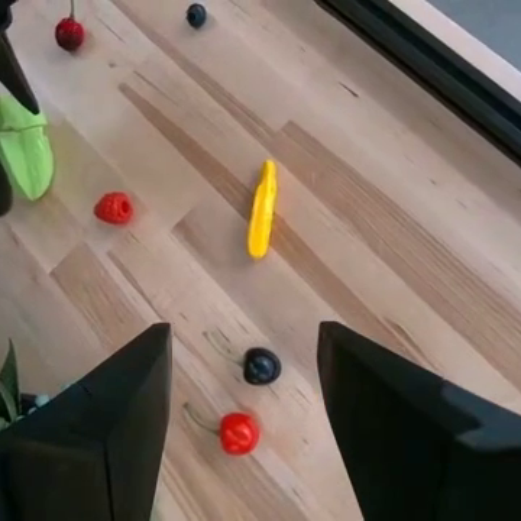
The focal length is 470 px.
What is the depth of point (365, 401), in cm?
8.0
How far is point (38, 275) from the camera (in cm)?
35.4
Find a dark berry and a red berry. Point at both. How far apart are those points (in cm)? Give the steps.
Dark berry: at (262, 362), depth ≈ 28.9 cm
Red berry: at (115, 204), depth ≈ 32.6 cm
Gap across the image ≈ 14.1 cm
Depth gap = 32.6 − 28.9 = 3.7 cm
Total distance = √(gap across the image² + depth gap²) = √(14.1² + 3.7²) = 14.6 cm
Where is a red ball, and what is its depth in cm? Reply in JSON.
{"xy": [70, 29], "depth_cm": 35.4}
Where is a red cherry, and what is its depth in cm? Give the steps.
Position in the image: (240, 433)
Edges: (239, 413), (239, 455)
Size in pixels = 455 − 413 = 42 px
True size ≈ 2.5 cm
Distance from the camera = focal length × true size ÷ size in pixels = 470 × 2.5 ÷ 42 = 28.0 cm
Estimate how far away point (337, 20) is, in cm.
31.6
